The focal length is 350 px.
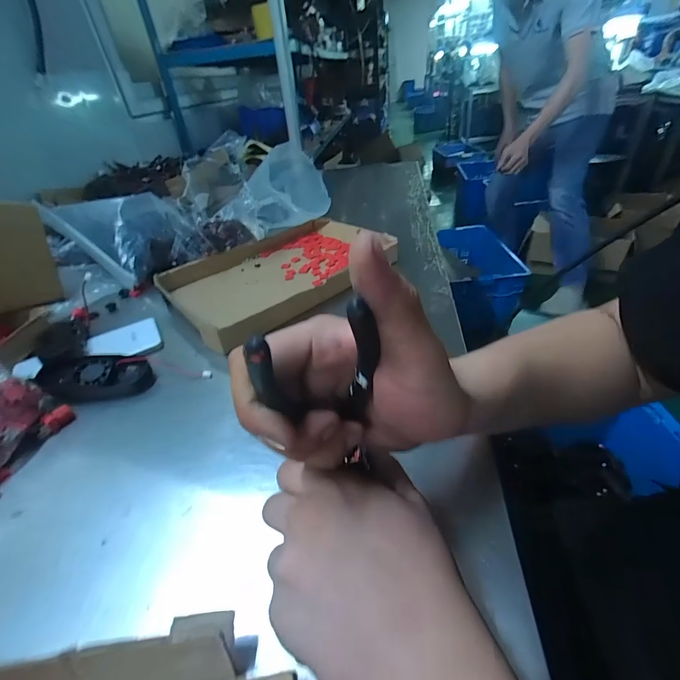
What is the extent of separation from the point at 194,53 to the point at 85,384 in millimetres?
1208

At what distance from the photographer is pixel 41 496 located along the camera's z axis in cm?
31.0

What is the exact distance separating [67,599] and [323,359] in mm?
303

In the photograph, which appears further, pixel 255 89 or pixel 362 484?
pixel 255 89

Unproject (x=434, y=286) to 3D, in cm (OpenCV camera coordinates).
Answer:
(13.0, -7.4, 47.7)

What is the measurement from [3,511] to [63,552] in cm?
6.2

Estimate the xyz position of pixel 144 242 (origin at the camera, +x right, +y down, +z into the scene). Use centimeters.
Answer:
(-33.1, -16.6, 58.9)

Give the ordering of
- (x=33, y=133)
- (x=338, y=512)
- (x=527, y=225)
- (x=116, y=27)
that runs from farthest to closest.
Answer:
(x=527, y=225) > (x=33, y=133) > (x=116, y=27) > (x=338, y=512)

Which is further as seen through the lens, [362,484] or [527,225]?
[527,225]

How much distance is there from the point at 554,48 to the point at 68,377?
204.8cm

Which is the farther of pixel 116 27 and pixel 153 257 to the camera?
pixel 116 27

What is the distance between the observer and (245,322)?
1.333ft

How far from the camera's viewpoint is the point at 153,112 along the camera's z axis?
1.119 m

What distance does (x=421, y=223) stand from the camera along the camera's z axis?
0.671 metres

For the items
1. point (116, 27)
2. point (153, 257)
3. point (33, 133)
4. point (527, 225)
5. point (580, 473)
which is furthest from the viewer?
point (527, 225)

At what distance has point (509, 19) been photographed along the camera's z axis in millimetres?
1371

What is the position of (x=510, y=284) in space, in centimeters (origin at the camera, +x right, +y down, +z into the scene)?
(74.0, -24.1, 150.8)

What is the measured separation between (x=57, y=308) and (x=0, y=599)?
15.21 inches

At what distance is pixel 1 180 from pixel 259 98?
112.7cm

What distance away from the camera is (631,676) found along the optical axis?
35.0 centimetres

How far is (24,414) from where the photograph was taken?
31.9 centimetres

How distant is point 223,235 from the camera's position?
25.22 inches

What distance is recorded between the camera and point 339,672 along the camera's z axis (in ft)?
0.442
